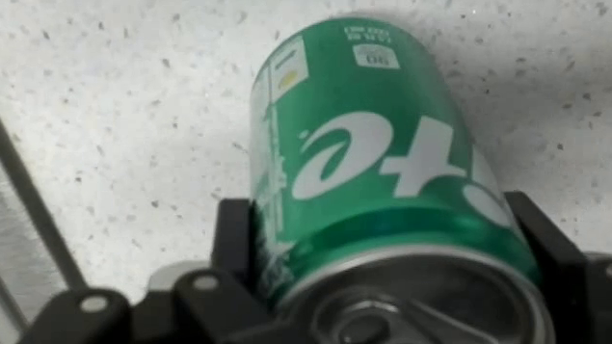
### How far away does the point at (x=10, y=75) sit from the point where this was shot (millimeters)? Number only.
211

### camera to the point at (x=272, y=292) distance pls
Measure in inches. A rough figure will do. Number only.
5

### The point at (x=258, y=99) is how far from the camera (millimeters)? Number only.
197

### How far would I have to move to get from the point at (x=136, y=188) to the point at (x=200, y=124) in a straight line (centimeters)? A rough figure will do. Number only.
3

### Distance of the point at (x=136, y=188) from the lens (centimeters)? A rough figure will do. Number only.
24

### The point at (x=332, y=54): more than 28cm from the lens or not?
Nope

